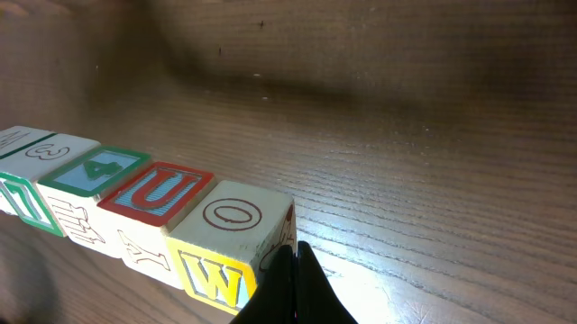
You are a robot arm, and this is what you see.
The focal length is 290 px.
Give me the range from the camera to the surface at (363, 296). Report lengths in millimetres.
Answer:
187 millimeters.
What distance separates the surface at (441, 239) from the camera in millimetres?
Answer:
167 millimeters.
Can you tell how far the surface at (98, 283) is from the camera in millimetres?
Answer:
291 millimeters.
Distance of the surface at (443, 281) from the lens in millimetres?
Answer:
168 millimeters.
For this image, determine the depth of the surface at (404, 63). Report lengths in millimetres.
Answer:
169 millimeters.
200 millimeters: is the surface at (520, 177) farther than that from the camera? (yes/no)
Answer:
No.
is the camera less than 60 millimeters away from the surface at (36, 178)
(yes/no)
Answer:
No.
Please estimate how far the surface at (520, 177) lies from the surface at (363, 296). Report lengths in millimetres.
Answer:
112 millimeters.
